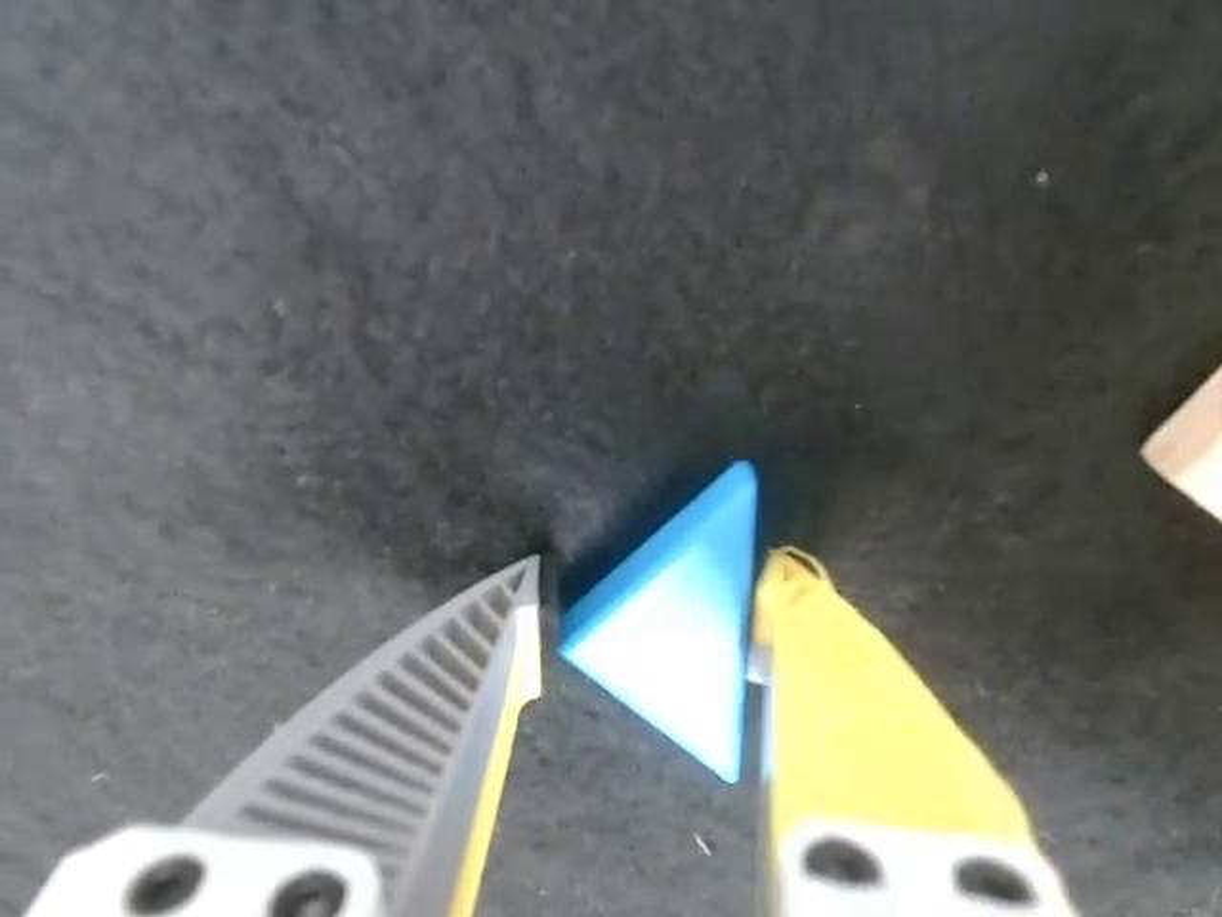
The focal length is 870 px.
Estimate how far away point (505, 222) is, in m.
0.110
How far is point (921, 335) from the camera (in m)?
0.116
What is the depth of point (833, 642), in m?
0.106
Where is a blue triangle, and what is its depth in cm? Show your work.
Pixel: (655, 631)
Edge pixels: (570, 610), (747, 623)
Span in the image = sqrt((747 - 570)^2 + (623 - 610)^2) = 177 px
Real span ≈ 2.7 cm
Depth = focal length * real span / span in the image = 870 * 2.7 / 177 = 13.3 cm
